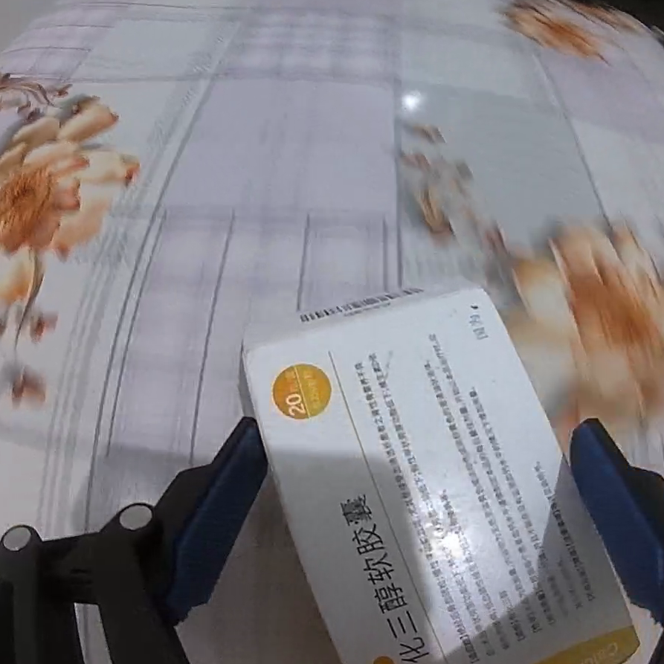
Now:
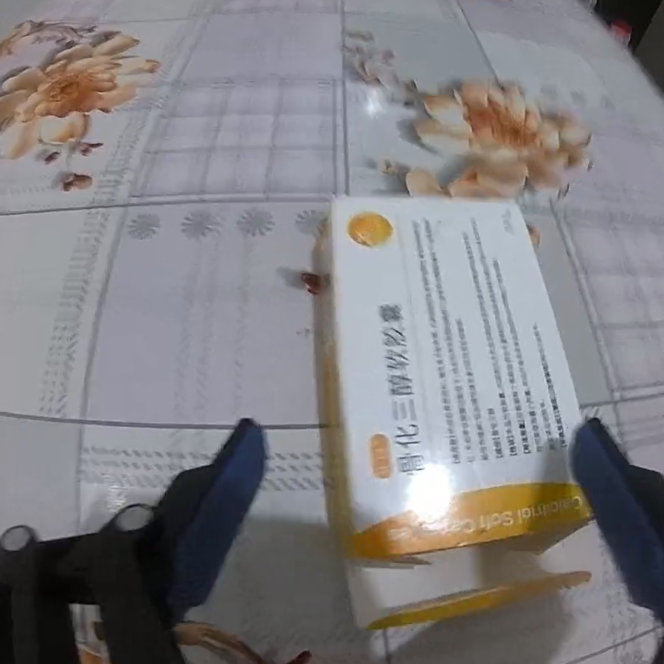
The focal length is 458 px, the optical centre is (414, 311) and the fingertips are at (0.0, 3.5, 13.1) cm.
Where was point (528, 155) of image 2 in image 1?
[642, 361]
